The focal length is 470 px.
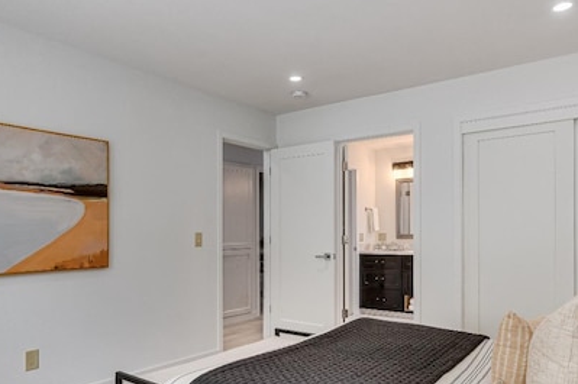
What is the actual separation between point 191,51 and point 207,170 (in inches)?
45.2

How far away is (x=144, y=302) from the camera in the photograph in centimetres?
354

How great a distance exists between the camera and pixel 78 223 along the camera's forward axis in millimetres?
3135

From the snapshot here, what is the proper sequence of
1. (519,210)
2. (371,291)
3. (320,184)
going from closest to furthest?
(519,210), (320,184), (371,291)

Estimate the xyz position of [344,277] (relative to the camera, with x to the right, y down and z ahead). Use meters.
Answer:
(0.53, 0.83, 4.47)

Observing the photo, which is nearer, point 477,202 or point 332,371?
point 332,371

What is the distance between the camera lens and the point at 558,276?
3367 mm

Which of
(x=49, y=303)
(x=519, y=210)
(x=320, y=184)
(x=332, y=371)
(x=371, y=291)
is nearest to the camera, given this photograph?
(x=332, y=371)

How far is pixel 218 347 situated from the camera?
13.4 feet

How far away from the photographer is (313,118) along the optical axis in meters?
4.73

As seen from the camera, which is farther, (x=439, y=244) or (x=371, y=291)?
(x=371, y=291)

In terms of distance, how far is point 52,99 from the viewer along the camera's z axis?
3.11 metres

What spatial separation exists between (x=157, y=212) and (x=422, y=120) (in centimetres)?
234

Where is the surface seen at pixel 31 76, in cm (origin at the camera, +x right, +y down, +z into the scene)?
(-163, -72, 301)

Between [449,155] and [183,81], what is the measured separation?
7.44ft

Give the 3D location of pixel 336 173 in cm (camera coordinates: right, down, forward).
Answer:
(45, -17, 446)

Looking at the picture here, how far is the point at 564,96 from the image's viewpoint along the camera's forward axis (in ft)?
11.3

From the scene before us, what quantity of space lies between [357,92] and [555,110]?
1553 mm

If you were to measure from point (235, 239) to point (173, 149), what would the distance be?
2.46 m

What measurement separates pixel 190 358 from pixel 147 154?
1.73 m

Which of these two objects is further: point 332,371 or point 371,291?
point 371,291

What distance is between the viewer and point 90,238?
319 centimetres

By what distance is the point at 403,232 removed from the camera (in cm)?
670
